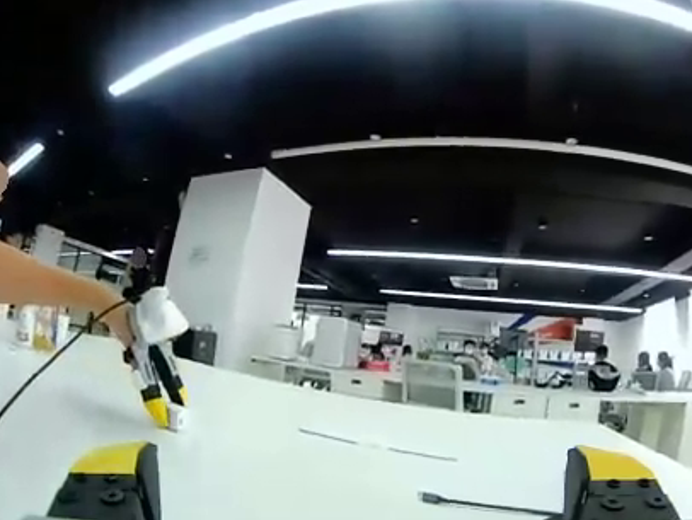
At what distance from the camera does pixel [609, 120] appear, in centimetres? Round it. 224 centimetres
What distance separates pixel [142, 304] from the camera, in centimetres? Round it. 43 centimetres
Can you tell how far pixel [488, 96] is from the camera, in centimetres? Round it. 249 centimetres
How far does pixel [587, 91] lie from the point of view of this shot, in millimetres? 2087 millimetres
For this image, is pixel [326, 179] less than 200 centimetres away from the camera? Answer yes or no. no
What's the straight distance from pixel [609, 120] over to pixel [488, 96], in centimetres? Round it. 108 centimetres
